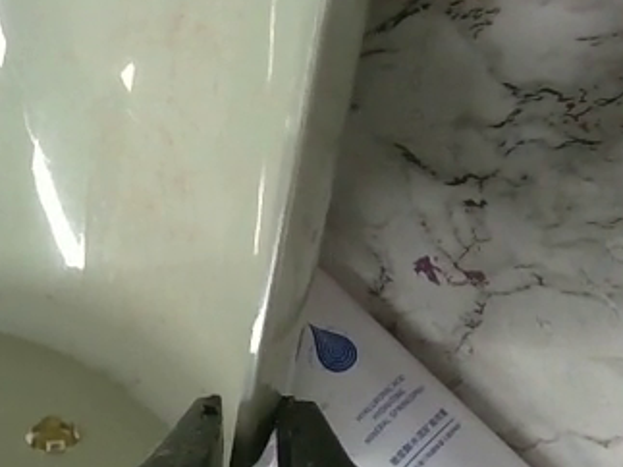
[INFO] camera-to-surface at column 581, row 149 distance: 0.16 m
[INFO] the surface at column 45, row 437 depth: 0.23 m
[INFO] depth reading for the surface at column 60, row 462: 0.22 m
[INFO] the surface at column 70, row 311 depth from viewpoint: 0.27 m
